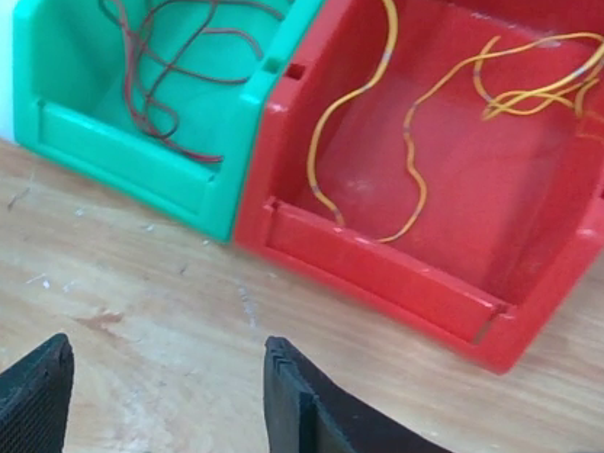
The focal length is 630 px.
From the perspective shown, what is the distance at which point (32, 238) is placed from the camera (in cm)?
30.3

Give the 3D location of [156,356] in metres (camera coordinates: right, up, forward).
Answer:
(-0.067, -0.060, 0.279)

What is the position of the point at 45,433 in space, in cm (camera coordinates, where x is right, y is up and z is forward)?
(-4.7, -3.8, 10.7)

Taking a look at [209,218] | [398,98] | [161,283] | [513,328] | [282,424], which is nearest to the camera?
[282,424]

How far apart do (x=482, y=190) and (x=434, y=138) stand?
0.033 meters

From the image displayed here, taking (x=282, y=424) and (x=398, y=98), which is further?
(x=398, y=98)

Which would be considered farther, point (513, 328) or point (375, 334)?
point (375, 334)

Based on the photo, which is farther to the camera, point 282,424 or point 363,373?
point 363,373

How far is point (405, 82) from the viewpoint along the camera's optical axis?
32.2 cm

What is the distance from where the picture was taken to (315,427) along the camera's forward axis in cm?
9.0

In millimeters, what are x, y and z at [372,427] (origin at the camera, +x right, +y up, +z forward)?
(10, -29, 91)

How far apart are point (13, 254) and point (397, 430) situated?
0.264m

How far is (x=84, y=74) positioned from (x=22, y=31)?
0.158 feet

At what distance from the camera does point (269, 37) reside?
1.106 feet

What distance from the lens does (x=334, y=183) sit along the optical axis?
0.304 metres

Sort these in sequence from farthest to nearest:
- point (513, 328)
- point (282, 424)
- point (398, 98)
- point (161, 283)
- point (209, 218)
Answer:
point (398, 98), point (161, 283), point (209, 218), point (513, 328), point (282, 424)

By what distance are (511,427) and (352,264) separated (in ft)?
0.310

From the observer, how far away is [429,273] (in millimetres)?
244

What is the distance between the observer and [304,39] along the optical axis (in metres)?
0.243

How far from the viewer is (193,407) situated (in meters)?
0.271

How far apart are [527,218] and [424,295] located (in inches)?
3.07

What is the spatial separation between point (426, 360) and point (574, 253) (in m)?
0.084

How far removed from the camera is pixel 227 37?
13.34 inches
